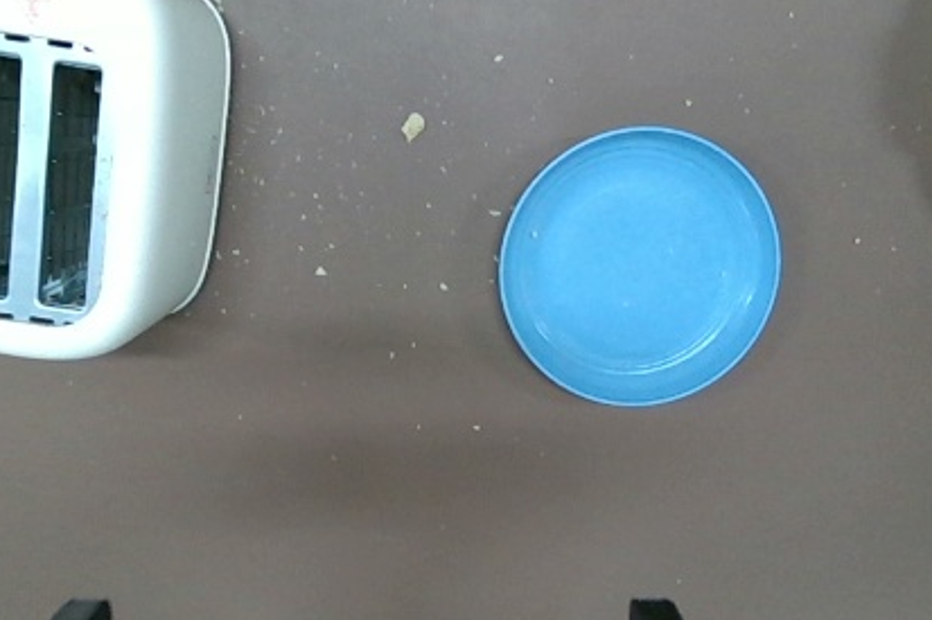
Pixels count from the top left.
The estimated width of the blue plate is 20.0 centimetres.
Of the blue plate and the white toaster, the one in front from the camera's view is the white toaster.
In the real scene, the white toaster at 73,68 and the blue plate at 639,244 are separated by 38.7 centimetres, point to point.
